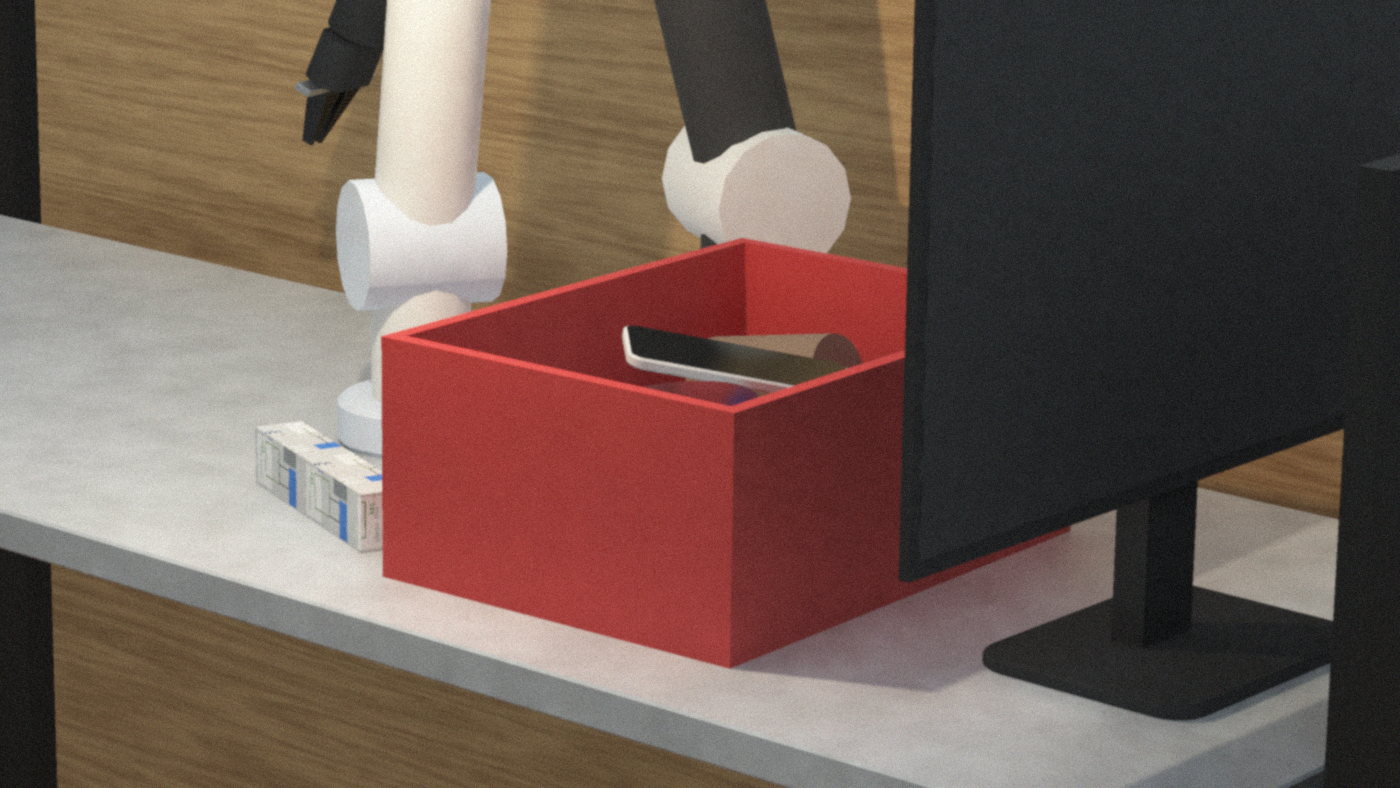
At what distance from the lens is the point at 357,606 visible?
106.72 inches

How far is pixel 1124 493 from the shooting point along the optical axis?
2551mm

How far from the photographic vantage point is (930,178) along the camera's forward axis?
233.7 centimetres

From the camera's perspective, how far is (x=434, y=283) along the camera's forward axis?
119.66 inches

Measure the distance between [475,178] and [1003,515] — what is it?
2.385 ft

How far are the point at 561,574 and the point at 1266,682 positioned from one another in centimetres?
46.7

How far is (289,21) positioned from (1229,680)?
1414mm

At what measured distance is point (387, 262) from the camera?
9.898 feet

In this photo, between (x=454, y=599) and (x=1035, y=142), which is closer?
(x=1035, y=142)

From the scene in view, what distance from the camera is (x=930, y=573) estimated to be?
2409mm

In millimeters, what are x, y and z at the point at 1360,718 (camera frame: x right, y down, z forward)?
(355, 175, 2180)

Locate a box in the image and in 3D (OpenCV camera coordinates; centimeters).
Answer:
(322, 482), at (-26.8, 6.3, 287.5)

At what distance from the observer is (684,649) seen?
2.618 m

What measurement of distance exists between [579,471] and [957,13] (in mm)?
473

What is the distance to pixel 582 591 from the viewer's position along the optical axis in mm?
2663

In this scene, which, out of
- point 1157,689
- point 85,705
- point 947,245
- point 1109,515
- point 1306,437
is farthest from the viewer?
point 85,705

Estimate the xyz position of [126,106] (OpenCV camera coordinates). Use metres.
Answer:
(-0.543, -0.272, 3.834)

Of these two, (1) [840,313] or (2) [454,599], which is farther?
(1) [840,313]
